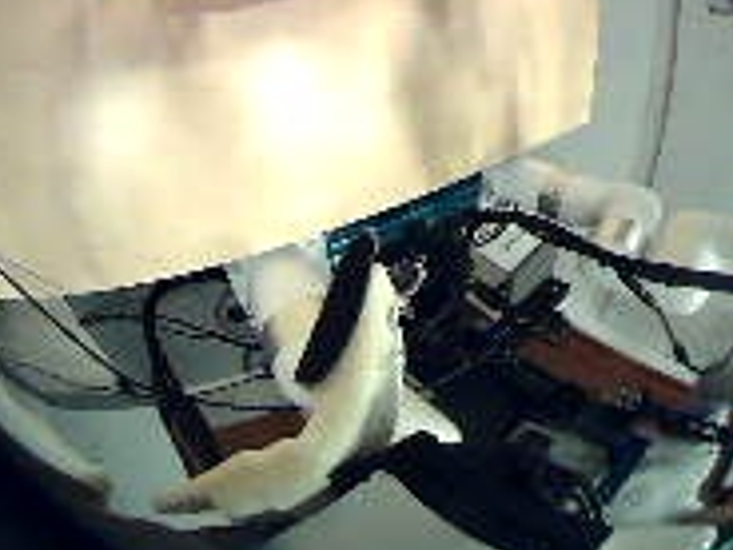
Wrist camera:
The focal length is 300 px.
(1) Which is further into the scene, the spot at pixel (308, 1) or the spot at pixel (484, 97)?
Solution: The spot at pixel (484, 97).
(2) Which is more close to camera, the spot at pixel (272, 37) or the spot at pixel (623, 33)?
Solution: The spot at pixel (272, 37).
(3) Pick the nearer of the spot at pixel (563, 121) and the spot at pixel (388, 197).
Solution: The spot at pixel (388, 197).
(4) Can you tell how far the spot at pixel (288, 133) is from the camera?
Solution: 28.6 centimetres.
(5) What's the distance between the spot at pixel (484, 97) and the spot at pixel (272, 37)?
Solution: 32.0 centimetres.
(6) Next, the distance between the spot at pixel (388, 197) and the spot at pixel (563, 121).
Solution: 48.0 centimetres.
